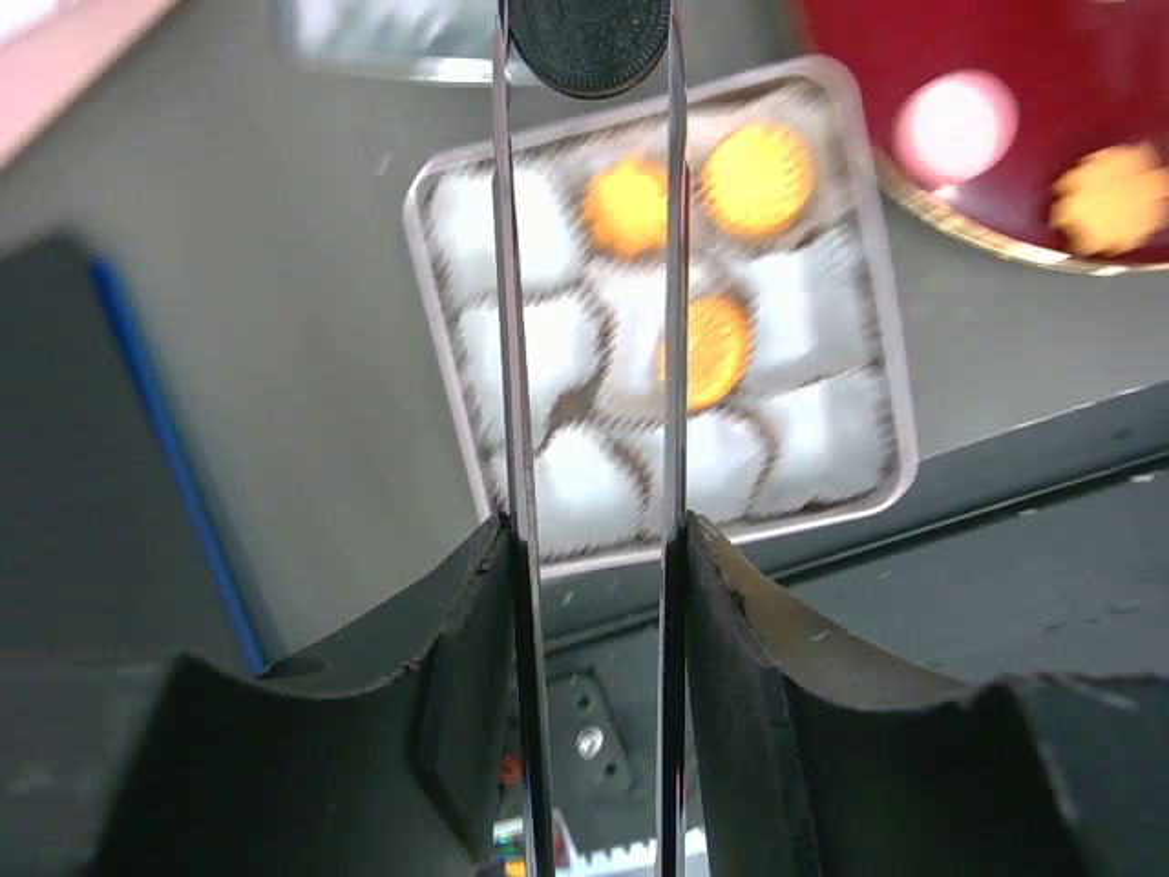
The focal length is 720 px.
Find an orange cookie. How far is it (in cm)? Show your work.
Position in the image: (760, 172)
Opposite edges: (702, 179), (815, 179)
Size in pixels = 815 − 702 = 113 px
True size ≈ 4.9 cm
Depth = focal length × true size ÷ size in pixels = 720 × 4.9 ÷ 113 = 31.2 cm
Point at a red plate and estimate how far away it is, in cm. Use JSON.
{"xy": [1078, 68], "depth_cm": 30.5}
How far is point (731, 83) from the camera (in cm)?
28.9
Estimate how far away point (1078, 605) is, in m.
0.342
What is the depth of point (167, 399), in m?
0.381
